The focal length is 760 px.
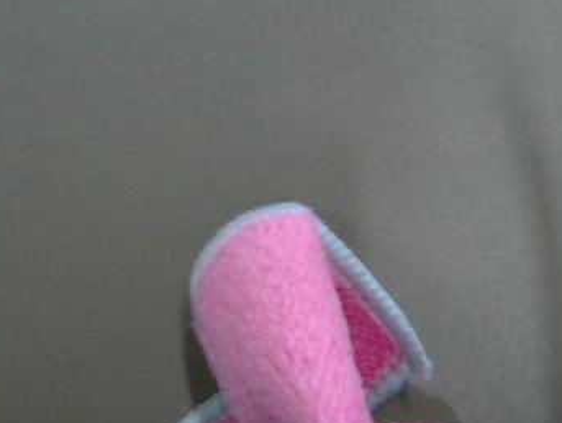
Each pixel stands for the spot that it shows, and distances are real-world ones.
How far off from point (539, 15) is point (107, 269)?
0.404 feet

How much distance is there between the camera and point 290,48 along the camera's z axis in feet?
0.594

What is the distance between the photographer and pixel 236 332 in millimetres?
167

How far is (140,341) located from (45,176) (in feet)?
0.156

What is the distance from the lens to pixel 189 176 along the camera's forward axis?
186 millimetres

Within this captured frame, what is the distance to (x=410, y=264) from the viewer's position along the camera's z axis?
0.192m

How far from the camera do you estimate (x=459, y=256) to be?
0.192 m

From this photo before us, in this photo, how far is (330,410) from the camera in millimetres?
158

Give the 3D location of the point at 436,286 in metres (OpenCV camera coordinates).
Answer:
(0.039, 0.018, 0.193)

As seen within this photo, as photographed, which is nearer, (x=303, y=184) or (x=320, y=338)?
(x=320, y=338)

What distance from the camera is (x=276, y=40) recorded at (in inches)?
7.11

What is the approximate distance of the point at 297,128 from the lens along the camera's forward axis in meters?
0.185

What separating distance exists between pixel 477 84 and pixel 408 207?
0.114 feet

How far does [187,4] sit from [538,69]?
0.087m

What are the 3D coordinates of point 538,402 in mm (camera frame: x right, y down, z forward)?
(66, 48, 199)

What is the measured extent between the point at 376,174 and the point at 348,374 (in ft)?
0.164

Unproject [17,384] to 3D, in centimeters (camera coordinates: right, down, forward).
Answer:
(-6.6, 4.3, 19.3)

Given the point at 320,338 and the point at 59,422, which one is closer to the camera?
the point at 320,338

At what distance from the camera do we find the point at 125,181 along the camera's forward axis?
0.608ft

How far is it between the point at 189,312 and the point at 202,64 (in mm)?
62
